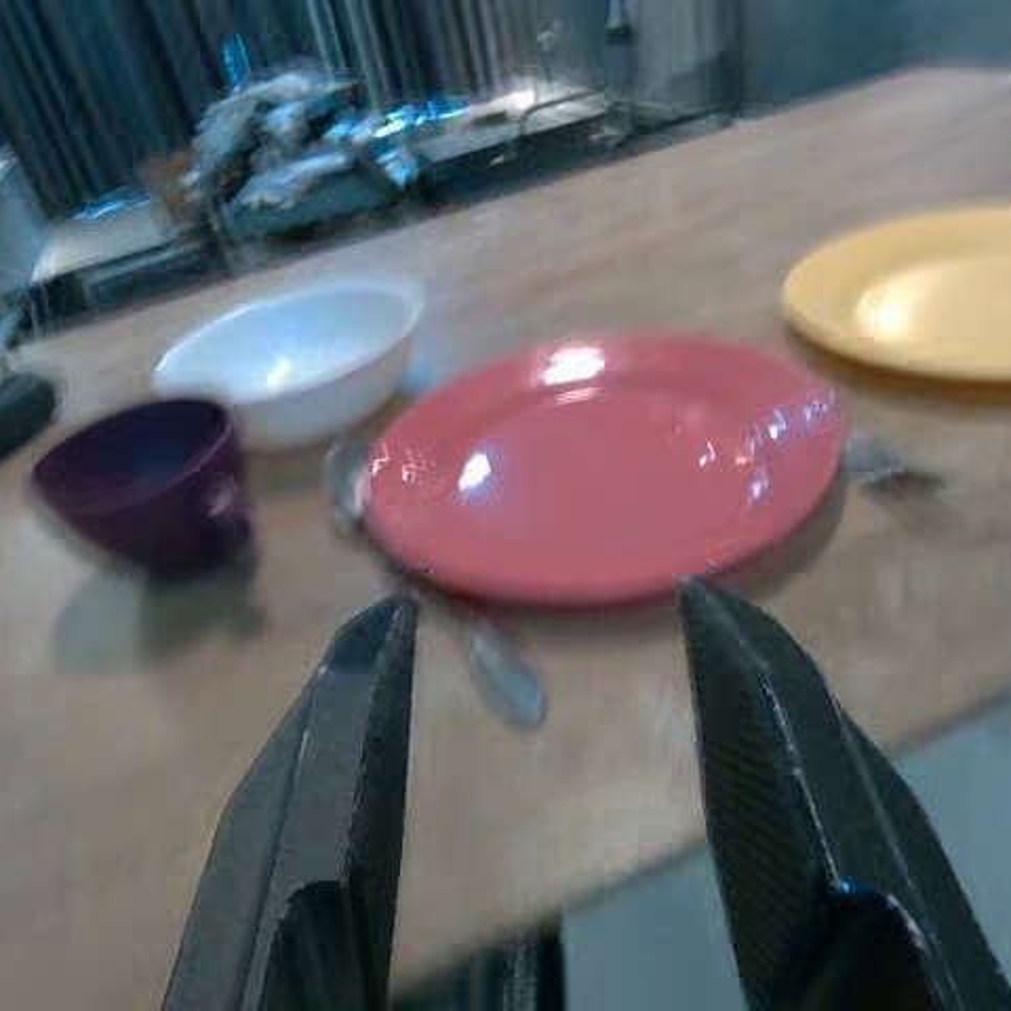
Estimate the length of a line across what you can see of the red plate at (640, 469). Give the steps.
Real size ≈ 20.3 cm
Edges: (371, 469), (835, 469)
Apparent size = 835 - 371 = 464 px
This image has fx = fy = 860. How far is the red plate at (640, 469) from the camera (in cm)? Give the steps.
Depth = focal length · real size / apparent size = 860 · 20.3 / 464 = 37.6 cm
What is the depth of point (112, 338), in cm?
72.3
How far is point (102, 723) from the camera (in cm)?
33.5
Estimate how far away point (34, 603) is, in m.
0.416
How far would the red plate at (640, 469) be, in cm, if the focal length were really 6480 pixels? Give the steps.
Depth = focal length · real size / apparent size = 6480 · 20.3 / 464 = 283.5 cm
